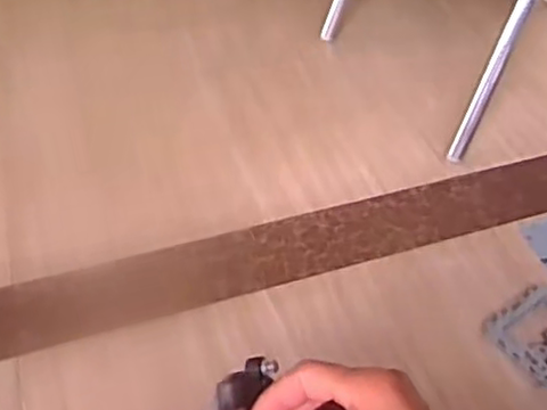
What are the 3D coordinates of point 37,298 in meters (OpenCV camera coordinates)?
(-0.358, 0.144, 1.246)

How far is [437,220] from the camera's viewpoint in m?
1.306

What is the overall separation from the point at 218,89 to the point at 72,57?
0.335 metres

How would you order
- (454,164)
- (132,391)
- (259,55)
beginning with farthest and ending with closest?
(259,55) → (454,164) → (132,391)

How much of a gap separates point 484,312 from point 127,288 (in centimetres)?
56.0

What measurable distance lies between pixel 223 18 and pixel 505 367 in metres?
1.105

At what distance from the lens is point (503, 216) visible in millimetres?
1295

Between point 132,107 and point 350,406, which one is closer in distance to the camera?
point 350,406

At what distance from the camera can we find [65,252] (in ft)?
4.325

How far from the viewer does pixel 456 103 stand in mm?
1547

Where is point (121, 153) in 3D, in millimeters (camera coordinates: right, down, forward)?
(-273, -96, 1455)

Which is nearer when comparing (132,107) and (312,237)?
(312,237)

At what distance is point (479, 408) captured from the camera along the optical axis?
3.366 feet

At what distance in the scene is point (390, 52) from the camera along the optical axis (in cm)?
172.4

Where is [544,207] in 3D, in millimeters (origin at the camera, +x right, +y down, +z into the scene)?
(501, 6, 1369)

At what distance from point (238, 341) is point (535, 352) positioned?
43.5cm

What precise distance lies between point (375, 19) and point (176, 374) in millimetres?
1045

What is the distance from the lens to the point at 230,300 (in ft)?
3.987

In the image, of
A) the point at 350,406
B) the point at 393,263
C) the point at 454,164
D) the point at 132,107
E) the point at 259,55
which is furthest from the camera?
the point at 259,55

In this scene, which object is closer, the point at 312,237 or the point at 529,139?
the point at 312,237

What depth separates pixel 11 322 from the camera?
1.220 meters

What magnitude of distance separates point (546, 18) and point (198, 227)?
3.163 ft

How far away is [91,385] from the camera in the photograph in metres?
1.142
